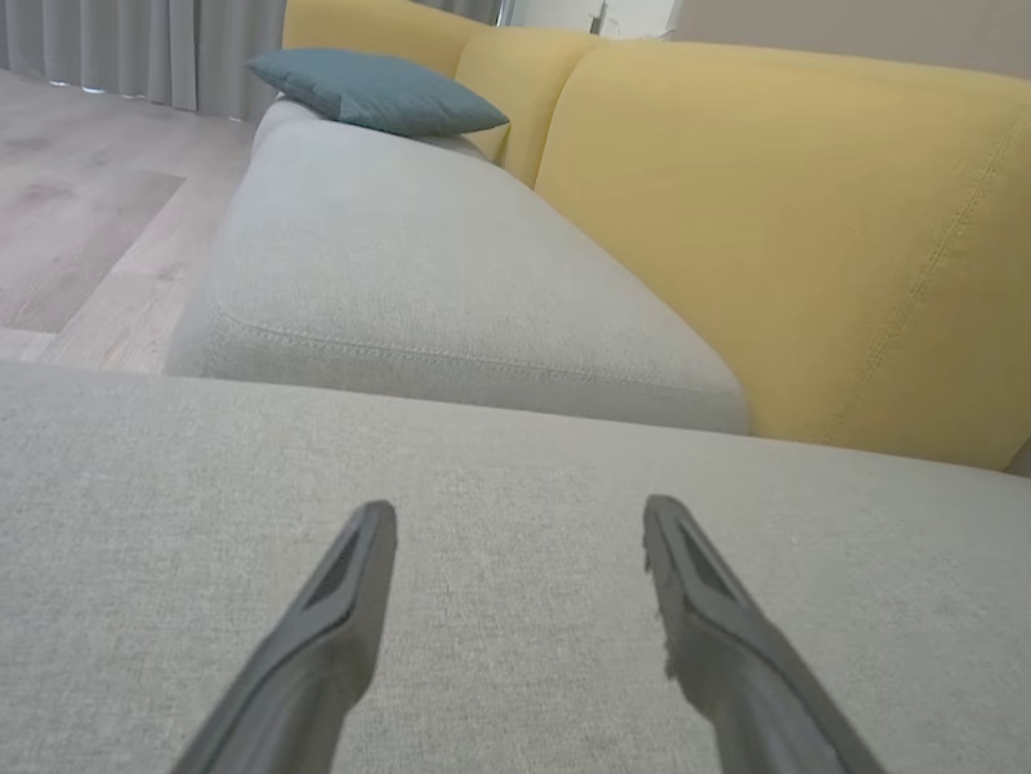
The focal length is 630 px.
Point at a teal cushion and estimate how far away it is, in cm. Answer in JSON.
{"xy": [375, 92], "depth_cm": 140.3}
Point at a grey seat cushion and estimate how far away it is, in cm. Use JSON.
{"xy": [59, 524], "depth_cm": 21.5}
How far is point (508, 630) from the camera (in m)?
0.22
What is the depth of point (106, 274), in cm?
124.5
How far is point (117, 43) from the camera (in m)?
2.79
